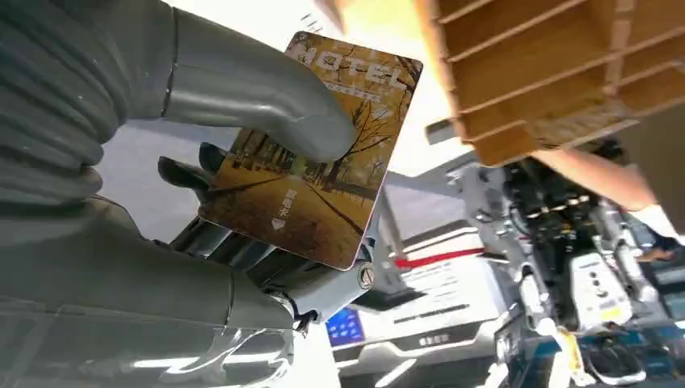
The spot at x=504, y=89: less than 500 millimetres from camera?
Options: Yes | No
Yes
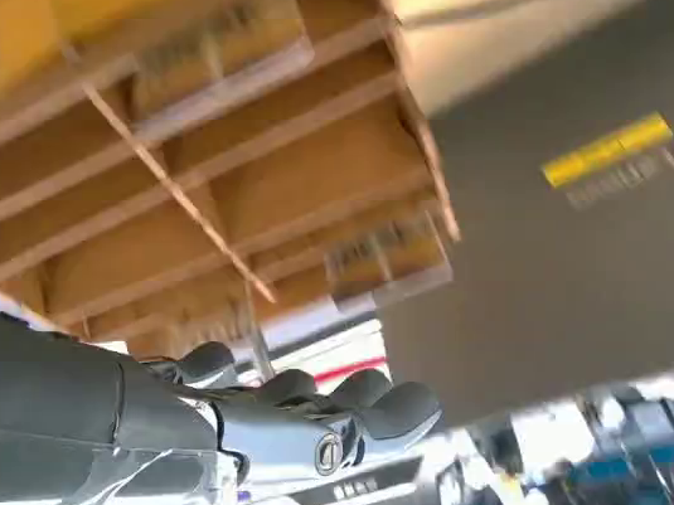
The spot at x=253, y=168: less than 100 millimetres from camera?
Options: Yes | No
No
